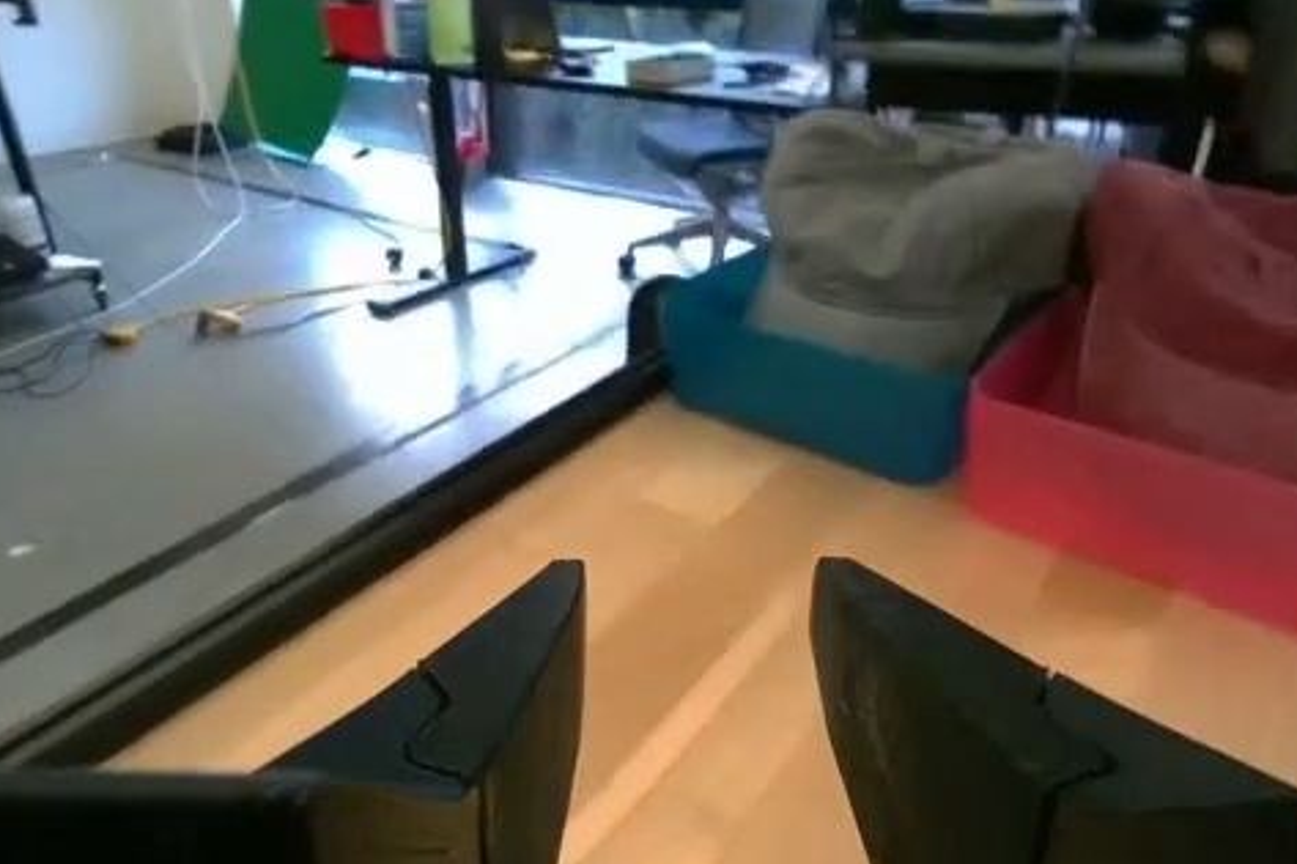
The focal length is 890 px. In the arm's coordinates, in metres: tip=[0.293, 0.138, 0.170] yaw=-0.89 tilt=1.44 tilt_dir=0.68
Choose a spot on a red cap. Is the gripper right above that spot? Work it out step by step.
Red cap: pixel (1251, 338)
Going straight down, the gripper lands: below the image
Gap right in the image ≈ 0.299 m
Gap up in the image ≈ 0.307 m
Image right, in the arm's axes = (cos(yaw), sin(yaw)) = (cos(-0.89), sin(-0.89)) = (0.629, -0.777)
Image up, in the arm's axes = (-sin(yaw), cos(yaw)) = (0.777, 0.629)
Move = gap right × image right + gap up × image up = 0.299 × (0.629, -0.777) + 0.307 × (0.777, 0.629) = (0.427, -0.039) m
Target = tip + move = (0.293, 0.138) + (0.427, -0.039) = (0.720, 0.099) m
Length of the move = √(0.427² + (-0.039)²) = 0.429 m
Lined up (within 0.02 m)? 0.429 ≥ 0.02, so no
